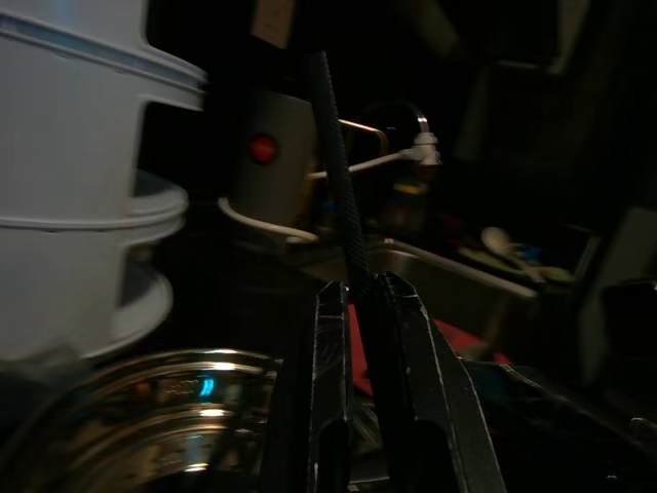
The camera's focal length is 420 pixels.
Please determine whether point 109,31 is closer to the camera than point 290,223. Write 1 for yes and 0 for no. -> 1
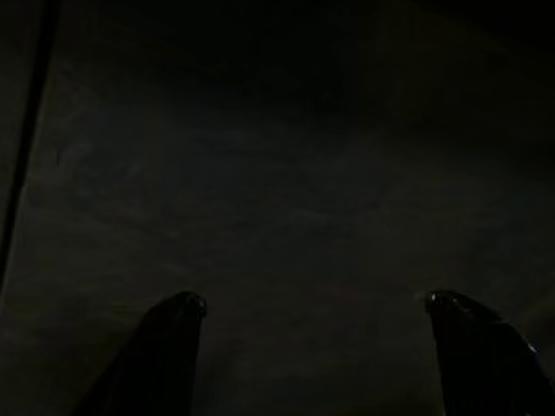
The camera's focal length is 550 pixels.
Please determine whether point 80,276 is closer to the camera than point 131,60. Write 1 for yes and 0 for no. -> 0
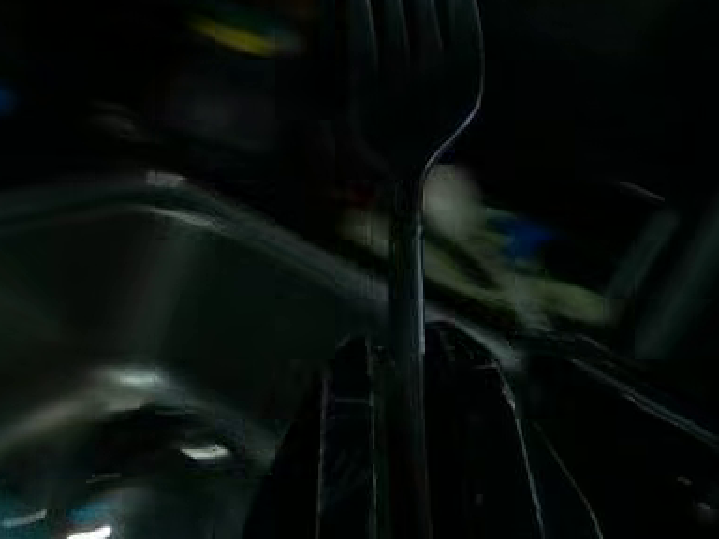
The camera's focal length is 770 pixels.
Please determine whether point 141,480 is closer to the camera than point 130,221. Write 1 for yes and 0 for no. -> 1
